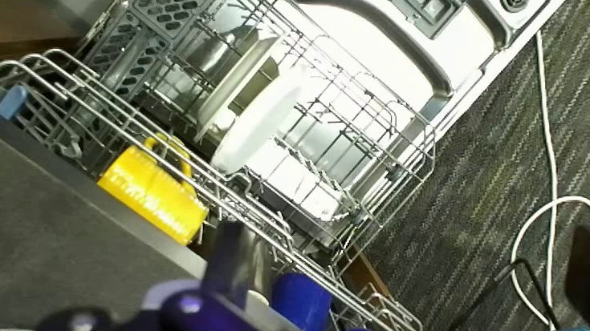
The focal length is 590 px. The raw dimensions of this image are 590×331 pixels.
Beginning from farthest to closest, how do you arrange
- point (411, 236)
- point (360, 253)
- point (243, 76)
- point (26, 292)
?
point (411, 236), point (360, 253), point (243, 76), point (26, 292)

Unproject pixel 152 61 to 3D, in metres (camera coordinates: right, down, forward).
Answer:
(-0.194, -0.142, 0.808)

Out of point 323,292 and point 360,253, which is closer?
point 323,292

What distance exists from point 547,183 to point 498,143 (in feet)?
0.514

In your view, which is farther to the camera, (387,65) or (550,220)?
(550,220)

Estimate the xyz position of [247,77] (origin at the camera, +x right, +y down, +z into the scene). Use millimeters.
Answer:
(-69, -128, 862)

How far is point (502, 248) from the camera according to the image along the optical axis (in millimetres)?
1339

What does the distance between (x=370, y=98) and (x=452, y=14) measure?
7.83 inches

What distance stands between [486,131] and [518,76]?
133mm

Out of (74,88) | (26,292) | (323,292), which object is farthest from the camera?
(323,292)

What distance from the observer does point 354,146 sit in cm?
102.5

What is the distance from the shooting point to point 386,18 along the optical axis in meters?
1.011

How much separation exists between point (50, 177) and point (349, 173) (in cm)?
71.6

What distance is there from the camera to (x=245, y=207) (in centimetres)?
61.9

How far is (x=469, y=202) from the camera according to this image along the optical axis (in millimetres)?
1309

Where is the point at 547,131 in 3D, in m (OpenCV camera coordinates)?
(0.556, -0.076, 1.295)

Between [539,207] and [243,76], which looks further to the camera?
[539,207]

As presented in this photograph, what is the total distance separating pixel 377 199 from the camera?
1.041 meters

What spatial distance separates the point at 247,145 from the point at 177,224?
0.913 feet

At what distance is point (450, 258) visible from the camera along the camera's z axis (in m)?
1.328

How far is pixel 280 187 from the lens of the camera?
1.016 m

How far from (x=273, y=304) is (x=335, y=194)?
46.3 cm

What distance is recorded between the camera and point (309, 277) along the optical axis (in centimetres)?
62.1
